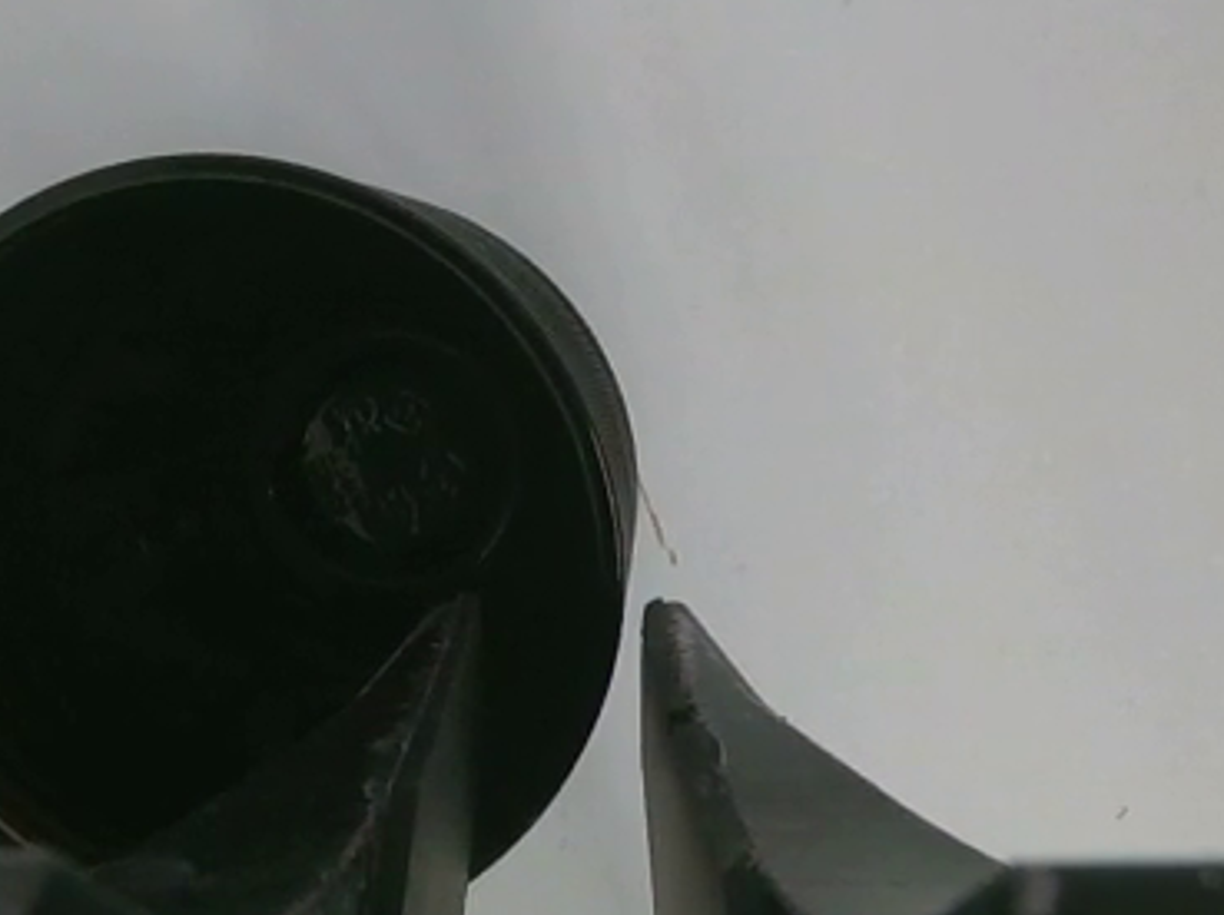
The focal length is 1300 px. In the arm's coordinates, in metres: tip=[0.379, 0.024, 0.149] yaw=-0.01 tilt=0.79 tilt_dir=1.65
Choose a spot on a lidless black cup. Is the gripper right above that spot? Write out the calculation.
Lidless black cup: pixel (213, 508)
Going straight down, the gripper lands at: (557, 634)
Gap right in the image ≈ -0.062 m
Gap up in the image ≈ 0.008 m
Image right, in the arm's axes = (cos(yaw), sin(yaw)) = (cos(-0.01), sin(-0.01)) = (1.000, -0.010)
Image up, in the arm's axes = (-sin(yaw), cos(yaw)) = (0.010, 1.000)
Move = gap right × image right + gap up × image up = -0.062 × (1.000, -0.010) + 0.008 × (0.010, 1.000) = (-0.062, 0.009) m
New position = tip + move = (0.379, 0.024) + (-0.062, 0.009) = (0.317, 0.033) m
Distance to move = √((-0.062)² + 0.009²) = 0.063 m
Lined up (within 0.02 m)? 0.063 ≥ 0.02, so no
